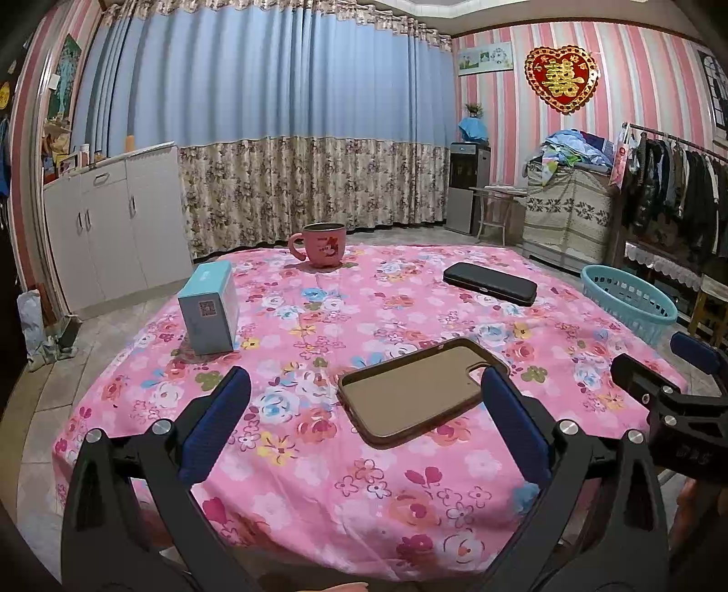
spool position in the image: no spool visible
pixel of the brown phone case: <421, 392>
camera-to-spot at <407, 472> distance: 0.151 metres
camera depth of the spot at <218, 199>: 1.981 metres
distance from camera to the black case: 0.407 metres
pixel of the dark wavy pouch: no dark wavy pouch in this image
